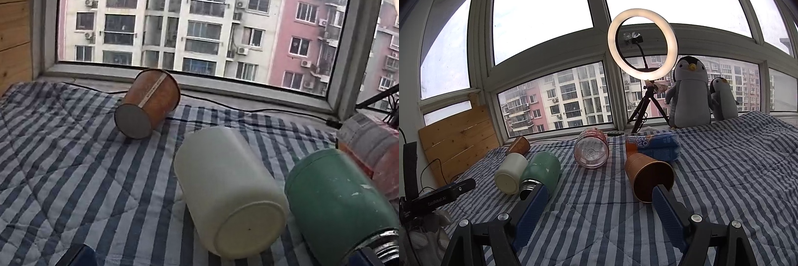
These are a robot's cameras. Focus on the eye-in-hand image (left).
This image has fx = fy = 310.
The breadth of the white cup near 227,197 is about 7 cm.
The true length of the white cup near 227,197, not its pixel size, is 12 cm.
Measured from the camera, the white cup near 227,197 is 20 cm away.
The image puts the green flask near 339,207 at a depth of 21 cm.
